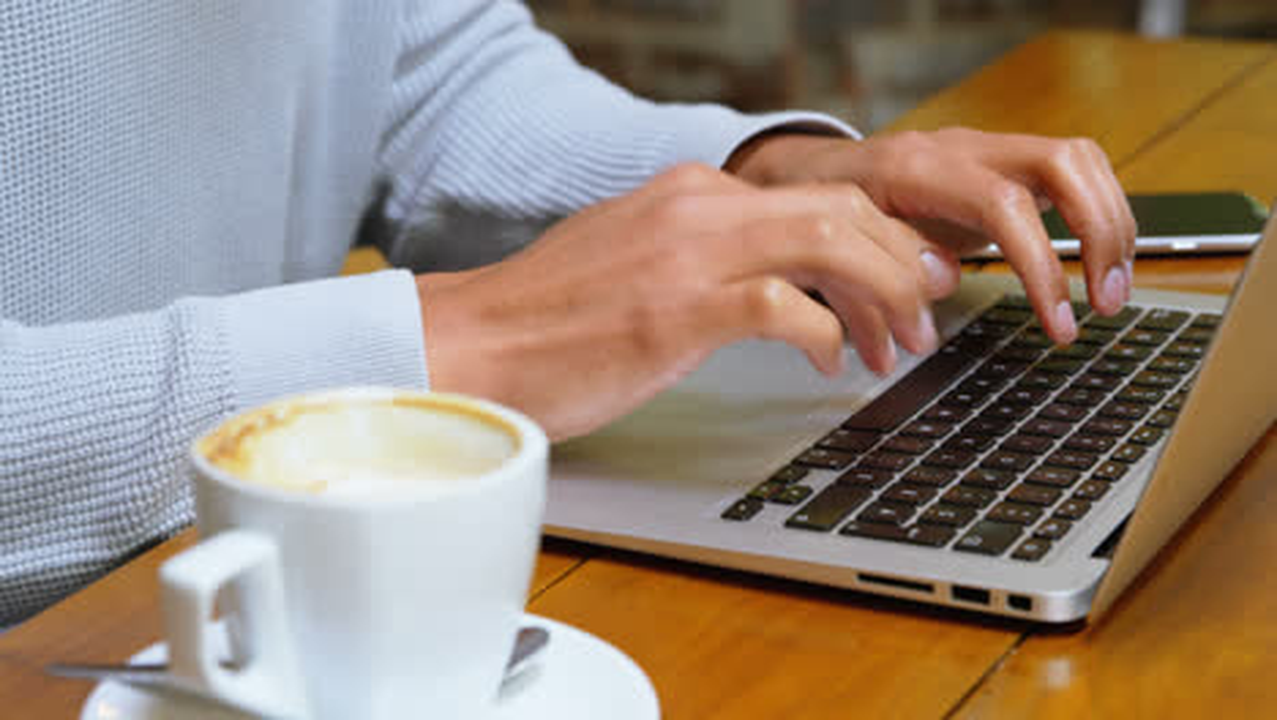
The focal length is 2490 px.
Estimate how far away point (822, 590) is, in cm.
84.0
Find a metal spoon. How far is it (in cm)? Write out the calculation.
Position in the image: (181, 688)
Endpoints: (50, 672), (547, 645)
Size in pixels = sqrt((547 - 50)^2 + (672 - 645)^2) = 498 px
Real size: about 14.3 cm
Depth = focal length * real size / size in pixels = 2490 * 14.3 / 498 = 71.5 cm
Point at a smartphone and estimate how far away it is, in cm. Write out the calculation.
Position in the image: (1177, 225)
Endpoints: (978, 255), (1267, 219)
Size in pixels = sqrt((1267 - 978)^2 + (255 - 219)^2) = 291 px
Real size: about 13.7 cm
Depth = focal length * real size / size in pixels = 2490 * 13.7 / 291 = 117.2 cm
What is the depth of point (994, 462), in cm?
88.5
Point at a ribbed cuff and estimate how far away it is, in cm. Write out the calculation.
Position in the image: (326, 336)
Endpoints: (227, 347), (418, 325)
Size in pixels = sqrt((418 - 227)^2 + (347 - 325)^2) = 192 px
Real size: about 7.2 cm
Depth = focal length * real size / size in pixels = 2490 * 7.2 / 192 = 93.4 cm
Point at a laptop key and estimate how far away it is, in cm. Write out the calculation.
Position in the image: (912, 391)
Endpoints: (849, 429), (967, 353)
Size in pixels = sqrt((967 - 849)^2 + (429 - 353)^2) = 140 px
Real size: about 5.4 cm
Depth = focal length * real size / size in pixels = 2490 * 5.4 / 140 = 96.0 cm
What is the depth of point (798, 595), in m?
0.839
